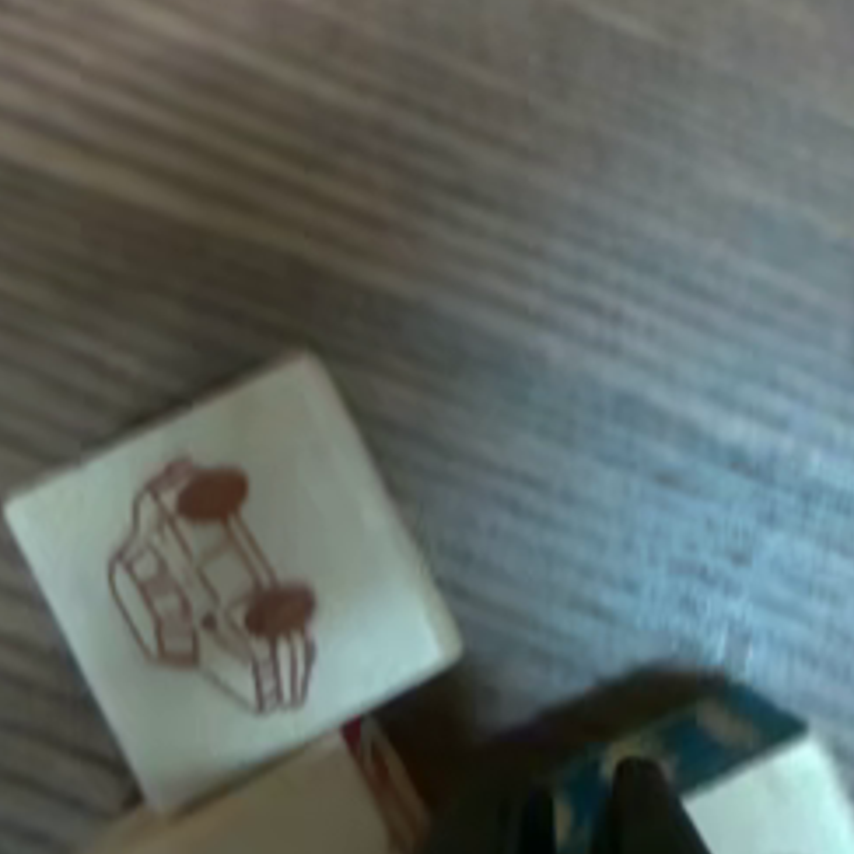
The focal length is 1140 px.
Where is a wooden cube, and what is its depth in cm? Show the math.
Location: (229, 572)
Opposite edges: (155, 423), (312, 736)
Apparent span = √((312 - 155)² + (736 - 423)²) = 350 px
True span ≈ 3.1 cm
Depth = focal length × true span / apparent span = 1140 × 3.1 / 350 = 10.1 cm
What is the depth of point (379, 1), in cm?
13.6
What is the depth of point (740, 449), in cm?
13.6
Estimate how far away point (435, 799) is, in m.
0.129
